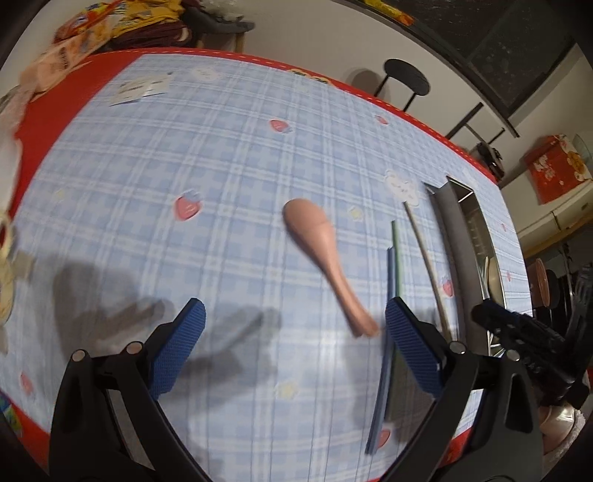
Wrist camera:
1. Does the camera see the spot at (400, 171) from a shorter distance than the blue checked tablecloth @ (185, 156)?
no
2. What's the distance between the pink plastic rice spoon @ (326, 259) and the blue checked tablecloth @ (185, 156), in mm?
178
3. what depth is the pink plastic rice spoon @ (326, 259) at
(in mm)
202
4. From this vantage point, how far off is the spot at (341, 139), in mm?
301
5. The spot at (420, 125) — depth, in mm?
447
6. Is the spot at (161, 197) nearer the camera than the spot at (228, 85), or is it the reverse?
spot at (161, 197)
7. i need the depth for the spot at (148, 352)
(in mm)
61
